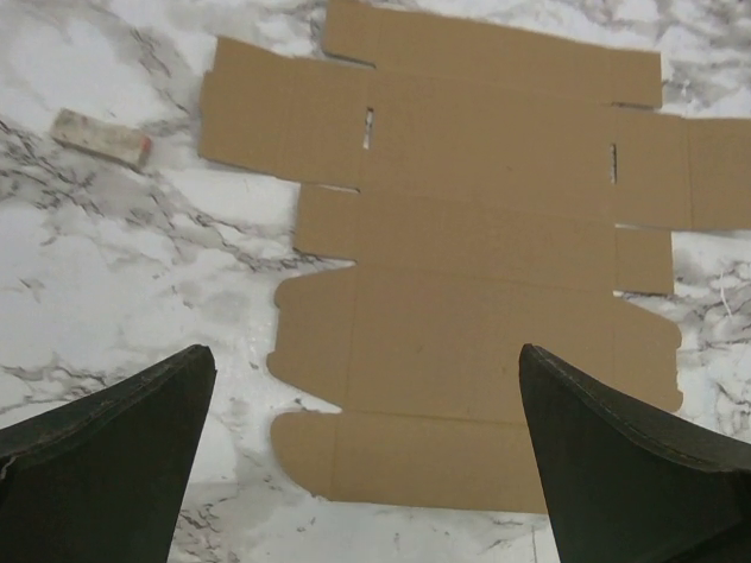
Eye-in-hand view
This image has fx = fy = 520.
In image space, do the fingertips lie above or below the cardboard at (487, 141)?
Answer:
In the camera image, the fingertips are below the cardboard at (487, 141).
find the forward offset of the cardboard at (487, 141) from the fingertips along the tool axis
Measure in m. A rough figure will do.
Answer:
Looking down the gripper's axis, the fingertips are behind the cardboard at (487, 141) by 0.23 meters.
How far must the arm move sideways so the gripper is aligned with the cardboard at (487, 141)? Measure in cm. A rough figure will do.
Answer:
The left/right displacement of the cardboard at (487, 141) relative to the tool tip is 8 centimeters to the right.
